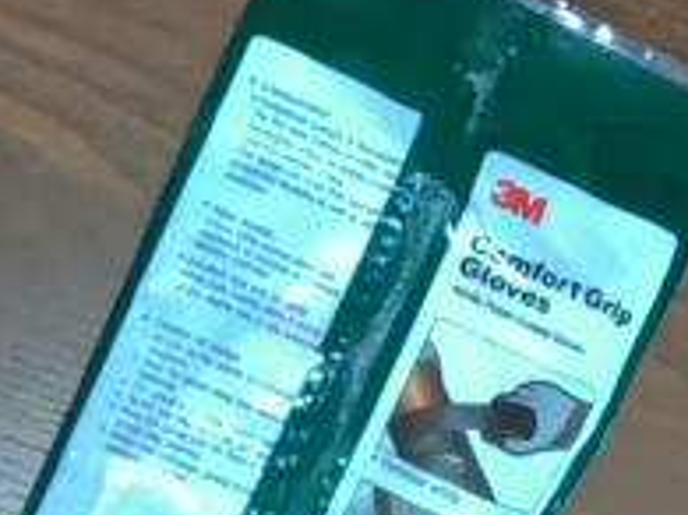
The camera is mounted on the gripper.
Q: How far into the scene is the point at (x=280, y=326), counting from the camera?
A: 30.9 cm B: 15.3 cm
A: A: 30.9 cm
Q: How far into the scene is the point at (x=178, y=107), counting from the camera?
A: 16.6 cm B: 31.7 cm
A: B: 31.7 cm
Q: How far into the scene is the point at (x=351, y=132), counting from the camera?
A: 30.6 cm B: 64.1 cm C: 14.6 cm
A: A: 30.6 cm
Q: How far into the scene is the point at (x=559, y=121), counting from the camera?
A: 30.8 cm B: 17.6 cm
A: A: 30.8 cm
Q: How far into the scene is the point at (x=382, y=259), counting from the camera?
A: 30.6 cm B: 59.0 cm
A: A: 30.6 cm
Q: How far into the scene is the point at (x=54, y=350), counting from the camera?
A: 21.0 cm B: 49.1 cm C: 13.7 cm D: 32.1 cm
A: D: 32.1 cm
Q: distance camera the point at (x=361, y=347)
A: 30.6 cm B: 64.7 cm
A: A: 30.6 cm
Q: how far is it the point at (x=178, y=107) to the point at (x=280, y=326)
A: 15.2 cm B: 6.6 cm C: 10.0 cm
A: B: 6.6 cm
